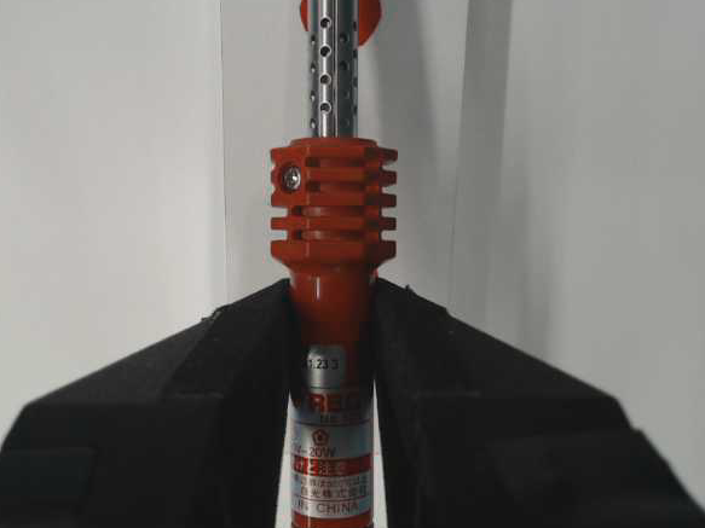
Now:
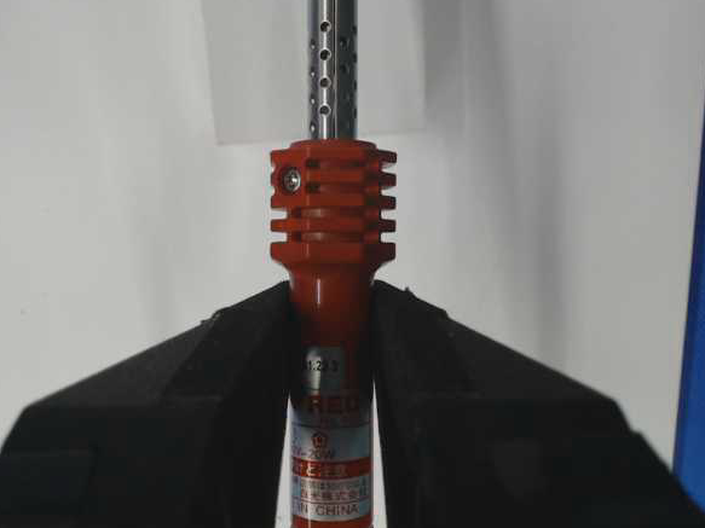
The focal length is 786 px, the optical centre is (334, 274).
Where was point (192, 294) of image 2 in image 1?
out of view
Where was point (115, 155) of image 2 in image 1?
hidden
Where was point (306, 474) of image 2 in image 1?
moved
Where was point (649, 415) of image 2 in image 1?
out of view
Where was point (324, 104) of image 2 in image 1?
moved
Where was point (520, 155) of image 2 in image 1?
hidden
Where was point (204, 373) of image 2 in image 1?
on the gripper
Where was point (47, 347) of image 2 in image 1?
out of view
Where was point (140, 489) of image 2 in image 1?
on the gripper
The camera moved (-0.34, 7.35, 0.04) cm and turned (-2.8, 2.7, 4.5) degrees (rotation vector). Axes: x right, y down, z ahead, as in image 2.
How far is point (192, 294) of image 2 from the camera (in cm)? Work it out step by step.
In image 1: out of view, so can't triangulate
Depth by eye ≈ 23.8 cm
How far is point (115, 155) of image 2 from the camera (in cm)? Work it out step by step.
In image 1: hidden, so can't triangulate
Depth by eye ≈ 22.3 cm
